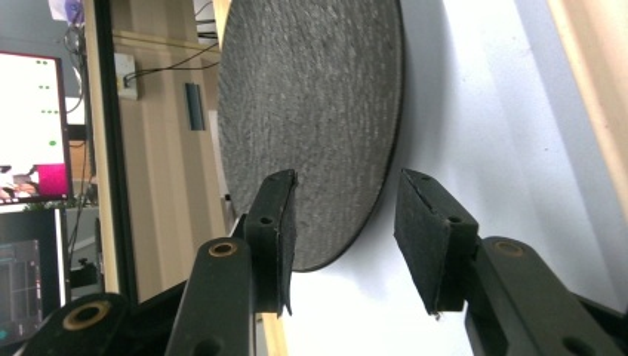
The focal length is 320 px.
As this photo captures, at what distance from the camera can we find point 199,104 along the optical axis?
137.3cm

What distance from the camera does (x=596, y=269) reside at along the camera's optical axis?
94 millimetres

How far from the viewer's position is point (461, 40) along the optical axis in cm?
12.2

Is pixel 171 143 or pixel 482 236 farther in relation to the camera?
pixel 171 143

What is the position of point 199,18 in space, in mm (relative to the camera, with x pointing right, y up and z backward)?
(-580, 800, -1606)

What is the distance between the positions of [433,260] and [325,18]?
13.6 cm

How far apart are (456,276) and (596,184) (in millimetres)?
57

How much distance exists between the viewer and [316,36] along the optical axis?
0.171m

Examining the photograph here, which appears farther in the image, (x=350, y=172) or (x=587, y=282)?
(x=350, y=172)

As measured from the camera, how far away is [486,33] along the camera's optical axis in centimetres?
11.5

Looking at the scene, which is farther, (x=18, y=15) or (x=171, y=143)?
(x=18, y=15)

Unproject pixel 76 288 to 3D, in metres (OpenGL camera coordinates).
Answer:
(-1.030, -0.478, -1.377)

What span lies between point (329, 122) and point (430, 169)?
2.29 inches

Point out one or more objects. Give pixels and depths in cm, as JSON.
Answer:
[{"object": "lit monitor screen", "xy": [30, 125], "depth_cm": 129.5}]

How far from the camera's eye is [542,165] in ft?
0.339

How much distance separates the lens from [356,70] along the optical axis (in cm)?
14.0

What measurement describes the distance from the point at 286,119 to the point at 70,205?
1.571 meters

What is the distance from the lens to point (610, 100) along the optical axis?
0.084 meters
